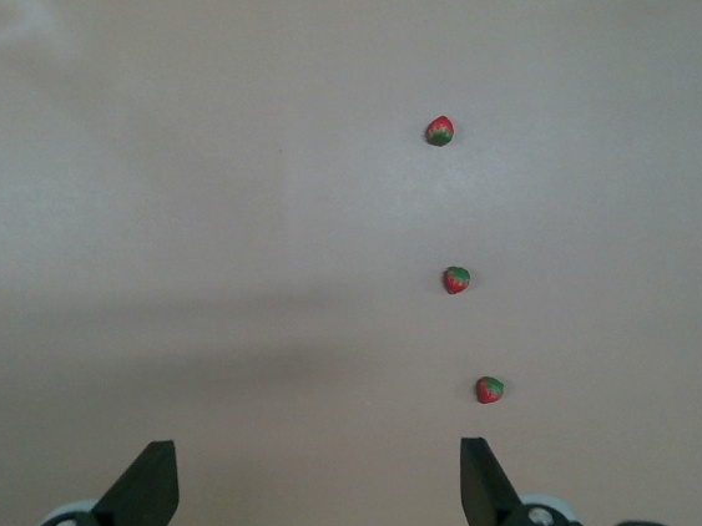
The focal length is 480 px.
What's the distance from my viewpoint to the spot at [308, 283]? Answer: Approx. 25.3 inches
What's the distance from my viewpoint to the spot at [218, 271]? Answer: Approx. 25.3 inches
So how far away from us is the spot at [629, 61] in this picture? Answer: Approx. 23.7 inches
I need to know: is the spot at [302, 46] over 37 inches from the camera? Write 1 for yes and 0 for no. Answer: 0
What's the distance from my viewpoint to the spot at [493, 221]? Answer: Approx. 24.7 inches
